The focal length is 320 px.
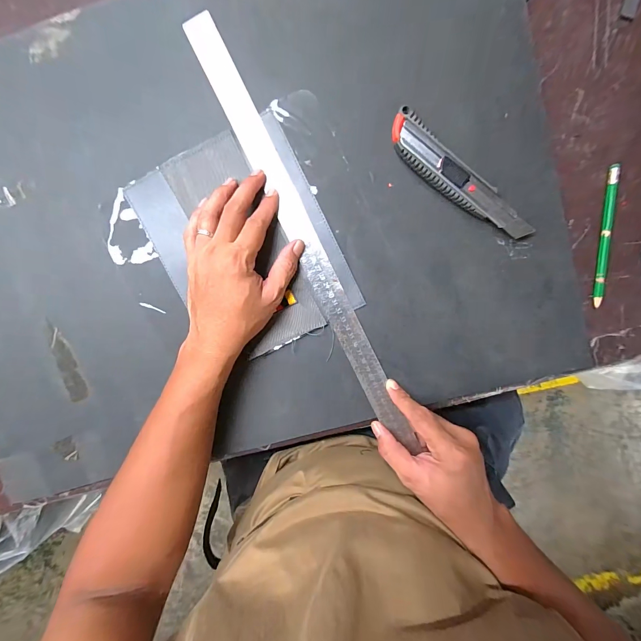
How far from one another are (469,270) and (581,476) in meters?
1.296

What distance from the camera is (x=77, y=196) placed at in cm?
33.9

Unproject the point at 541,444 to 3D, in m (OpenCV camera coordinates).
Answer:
(0.817, 0.458, 1.173)

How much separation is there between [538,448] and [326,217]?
1311mm

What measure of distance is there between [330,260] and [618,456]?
141.9cm

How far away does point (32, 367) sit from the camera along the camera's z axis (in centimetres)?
35.9

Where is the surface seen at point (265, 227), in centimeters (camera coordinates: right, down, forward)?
(-5.3, -8.9, 30.4)

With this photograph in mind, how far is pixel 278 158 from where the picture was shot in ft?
1.057

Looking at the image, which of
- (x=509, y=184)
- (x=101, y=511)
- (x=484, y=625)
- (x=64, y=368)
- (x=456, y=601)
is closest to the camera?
(x=484, y=625)

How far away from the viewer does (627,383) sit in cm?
95.0

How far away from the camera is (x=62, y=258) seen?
0.338m

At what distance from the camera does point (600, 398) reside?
3.667 ft

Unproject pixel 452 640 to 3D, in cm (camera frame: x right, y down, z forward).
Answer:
(9.1, 21.9, 21.7)

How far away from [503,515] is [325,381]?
0.709ft

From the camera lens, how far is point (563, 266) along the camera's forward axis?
0.324 metres

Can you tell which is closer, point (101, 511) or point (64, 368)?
point (101, 511)

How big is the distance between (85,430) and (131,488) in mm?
134

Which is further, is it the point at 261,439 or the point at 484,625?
the point at 261,439

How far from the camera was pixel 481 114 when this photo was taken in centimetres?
31.1

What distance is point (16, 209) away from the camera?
1.115 feet

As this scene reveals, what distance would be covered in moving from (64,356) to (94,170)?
20.6cm

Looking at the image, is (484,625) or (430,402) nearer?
(484,625)

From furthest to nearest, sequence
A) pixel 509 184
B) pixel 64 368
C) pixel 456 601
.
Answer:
1. pixel 64 368
2. pixel 509 184
3. pixel 456 601
